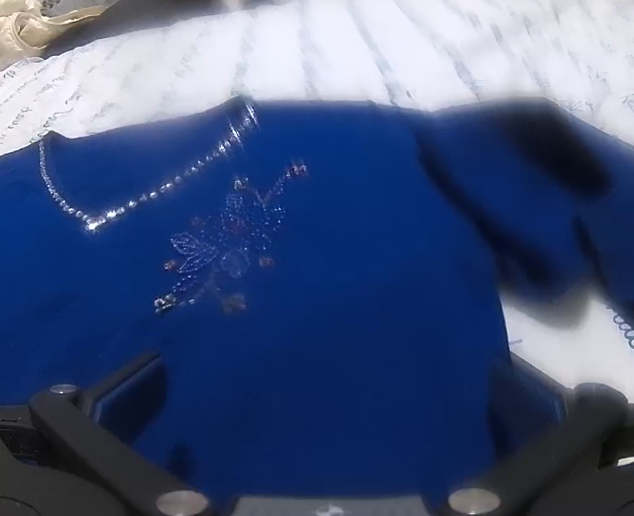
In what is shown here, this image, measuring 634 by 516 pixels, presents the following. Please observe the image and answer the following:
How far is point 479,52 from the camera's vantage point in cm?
48.7

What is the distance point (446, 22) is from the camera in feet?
1.861

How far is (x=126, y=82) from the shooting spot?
19.91 inches

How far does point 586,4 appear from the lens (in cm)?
63.7

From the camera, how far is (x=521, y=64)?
46.5cm

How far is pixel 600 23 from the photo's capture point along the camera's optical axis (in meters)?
0.570

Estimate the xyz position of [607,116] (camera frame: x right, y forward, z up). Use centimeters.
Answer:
(26.0, 37.8, 12.6)

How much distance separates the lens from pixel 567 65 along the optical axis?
0.461 metres

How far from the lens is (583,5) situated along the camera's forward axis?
63.2cm

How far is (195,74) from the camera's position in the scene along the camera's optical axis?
498 millimetres

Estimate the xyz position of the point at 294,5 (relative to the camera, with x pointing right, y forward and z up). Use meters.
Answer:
(-0.036, 0.673, 0.374)

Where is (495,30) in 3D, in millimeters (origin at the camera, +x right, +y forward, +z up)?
(221, 544, 283)

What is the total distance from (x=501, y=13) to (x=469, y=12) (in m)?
0.047
